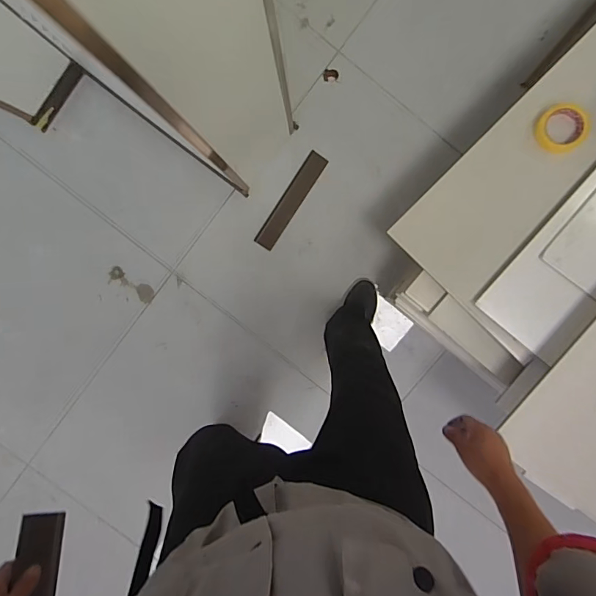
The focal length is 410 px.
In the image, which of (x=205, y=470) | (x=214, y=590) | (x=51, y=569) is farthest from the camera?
(x=205, y=470)

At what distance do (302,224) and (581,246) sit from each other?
0.71m

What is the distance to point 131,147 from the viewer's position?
1.19 metres

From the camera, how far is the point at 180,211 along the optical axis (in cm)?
123.5

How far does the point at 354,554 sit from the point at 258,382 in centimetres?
107.0

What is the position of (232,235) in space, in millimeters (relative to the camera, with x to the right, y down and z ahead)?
(-198, -189, 1242)

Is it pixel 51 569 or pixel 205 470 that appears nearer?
pixel 51 569

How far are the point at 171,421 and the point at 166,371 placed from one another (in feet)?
0.54

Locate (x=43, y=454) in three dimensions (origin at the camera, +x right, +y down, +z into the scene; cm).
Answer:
(-87.0, 53.6, 141.0)

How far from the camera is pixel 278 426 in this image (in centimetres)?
126.2

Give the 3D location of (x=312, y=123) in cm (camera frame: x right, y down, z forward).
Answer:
(4.2, -51.3, 121.4)

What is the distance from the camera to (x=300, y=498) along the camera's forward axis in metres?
0.53

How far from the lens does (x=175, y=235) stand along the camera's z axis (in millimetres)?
1250

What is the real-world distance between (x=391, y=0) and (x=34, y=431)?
5.817 ft

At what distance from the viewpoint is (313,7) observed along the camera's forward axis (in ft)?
3.92

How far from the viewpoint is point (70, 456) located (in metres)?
1.40

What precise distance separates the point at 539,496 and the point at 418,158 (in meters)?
0.95

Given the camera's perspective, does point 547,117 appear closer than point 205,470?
No

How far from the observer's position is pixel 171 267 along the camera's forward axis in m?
1.27

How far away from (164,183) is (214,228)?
0.19 m

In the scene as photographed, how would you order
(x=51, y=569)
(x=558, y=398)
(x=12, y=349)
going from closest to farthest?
(x=51, y=569) → (x=558, y=398) → (x=12, y=349)

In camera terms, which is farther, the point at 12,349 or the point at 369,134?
the point at 12,349

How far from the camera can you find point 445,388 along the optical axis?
122.5 cm
